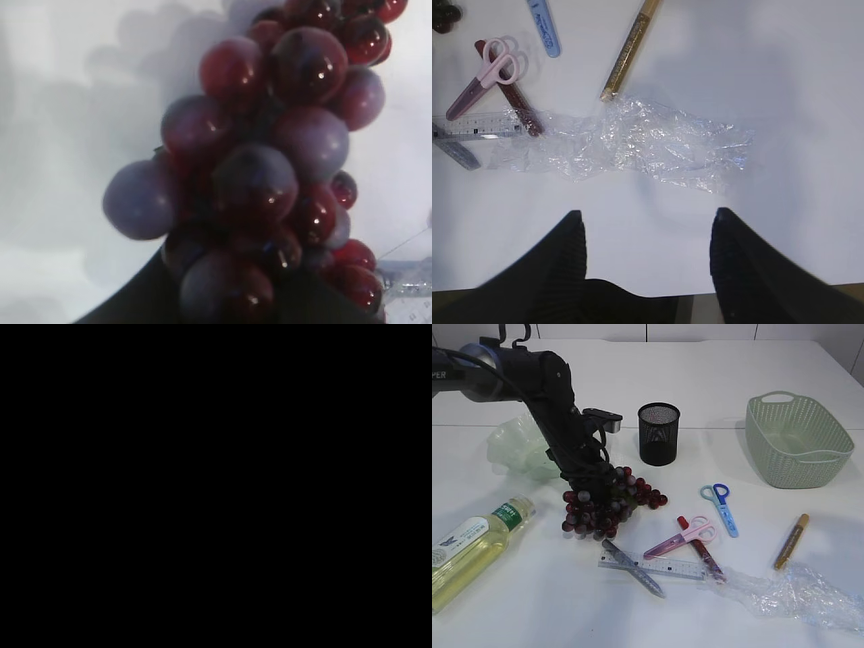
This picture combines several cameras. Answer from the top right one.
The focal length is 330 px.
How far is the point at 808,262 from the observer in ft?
1.053

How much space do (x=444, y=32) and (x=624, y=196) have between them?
0.293 meters

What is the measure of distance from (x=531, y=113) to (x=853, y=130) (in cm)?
33.1

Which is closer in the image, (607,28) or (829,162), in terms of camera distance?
(829,162)

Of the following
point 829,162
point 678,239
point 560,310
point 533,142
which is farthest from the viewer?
point 533,142

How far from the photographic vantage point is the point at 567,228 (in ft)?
0.328

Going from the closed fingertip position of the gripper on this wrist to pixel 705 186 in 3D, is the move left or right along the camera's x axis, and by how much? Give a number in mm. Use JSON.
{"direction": "right", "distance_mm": 59}

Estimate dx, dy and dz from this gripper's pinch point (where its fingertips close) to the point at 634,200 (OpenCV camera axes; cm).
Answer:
(-1.6, 3.0, 23.7)

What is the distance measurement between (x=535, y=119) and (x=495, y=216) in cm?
12.6

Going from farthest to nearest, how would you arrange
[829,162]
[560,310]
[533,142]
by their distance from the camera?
[533,142] > [829,162] > [560,310]

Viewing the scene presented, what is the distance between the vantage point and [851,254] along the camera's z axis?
313mm

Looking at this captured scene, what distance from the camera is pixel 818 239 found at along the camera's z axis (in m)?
0.319

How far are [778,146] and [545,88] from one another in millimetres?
259

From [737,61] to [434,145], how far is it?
1.216ft

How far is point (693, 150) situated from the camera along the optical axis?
343mm

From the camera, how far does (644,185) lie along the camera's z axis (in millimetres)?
355

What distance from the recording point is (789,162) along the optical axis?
323 mm

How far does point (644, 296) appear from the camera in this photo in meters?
0.360

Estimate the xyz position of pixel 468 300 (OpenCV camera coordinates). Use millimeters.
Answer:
(-36, 30, 67)

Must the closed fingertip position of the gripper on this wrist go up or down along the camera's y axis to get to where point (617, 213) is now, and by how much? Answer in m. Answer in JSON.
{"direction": "down", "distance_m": 0.045}

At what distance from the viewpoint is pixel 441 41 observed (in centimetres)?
40.6

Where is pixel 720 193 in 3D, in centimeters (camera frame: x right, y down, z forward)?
(7.3, 4.5, 33.8)

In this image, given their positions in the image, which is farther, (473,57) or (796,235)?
(473,57)

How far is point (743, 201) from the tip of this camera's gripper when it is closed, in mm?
234

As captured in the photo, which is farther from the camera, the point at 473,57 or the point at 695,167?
the point at 473,57

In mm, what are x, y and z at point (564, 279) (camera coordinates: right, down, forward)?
(-24, 36, 92)

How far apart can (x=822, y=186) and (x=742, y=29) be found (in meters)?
0.171
